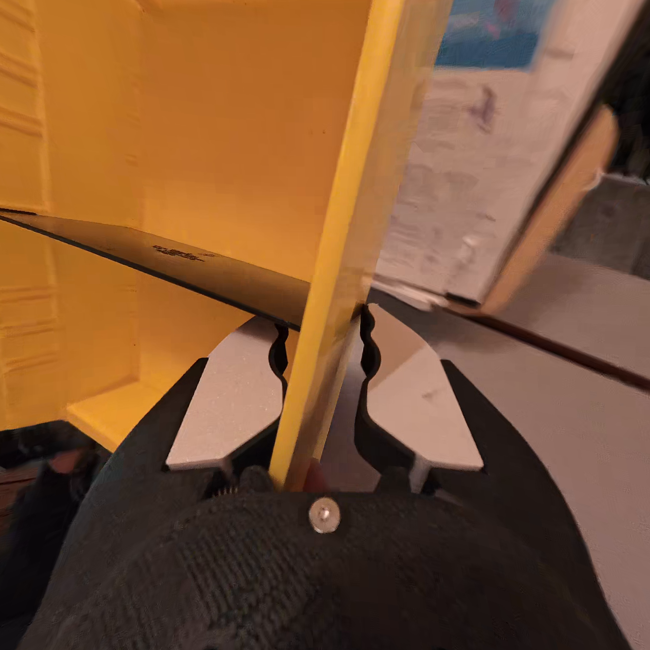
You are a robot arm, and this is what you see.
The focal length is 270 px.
Which of the two, the surface at (389, 381) or the surface at (522, 131), is further from the camera?
=> Checking the surface at (389, 381) against the surface at (522, 131), the farther from the camera turns out to be the surface at (522, 131).
Not the pixel distance, the real one: how far is the surface at (519, 265) from the surface at (184, 131) (centimeters)?
=> A straight line from the surface at (519, 265) to the surface at (184, 131) would be 33.5 cm long.
Say the depth of the surface at (76, 485). [centimeters]
=> The surface at (76, 485) lies at roughly 40.7 cm from the camera.
At what distance from the camera does the surface at (147, 344) appear (centimeters)?
=> The z-distance from the camera to the surface at (147, 344) is 21.2 cm.
How far back from the lens is the surface at (184, 131) (centimeters)?
=> The range from the camera to the surface at (184, 131) is 16.1 cm.
Depth of the surface at (519, 265) from the viewer (centimeters)?
=> The surface at (519, 265) has a depth from the camera of 30.4 cm.
